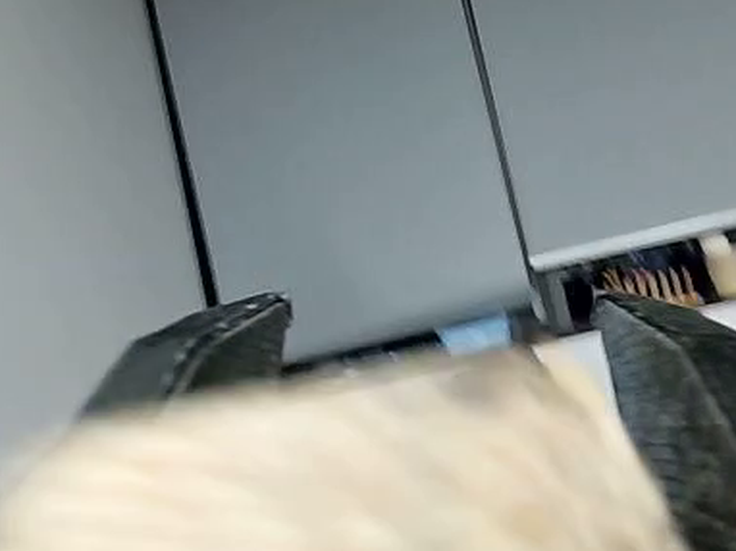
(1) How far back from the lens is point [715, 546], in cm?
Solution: 5.9
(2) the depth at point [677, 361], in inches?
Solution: 2.6
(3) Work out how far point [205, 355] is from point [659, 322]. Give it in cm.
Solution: 5.9
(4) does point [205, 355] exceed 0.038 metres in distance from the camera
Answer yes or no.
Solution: yes
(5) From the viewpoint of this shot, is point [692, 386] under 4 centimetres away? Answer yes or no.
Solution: no
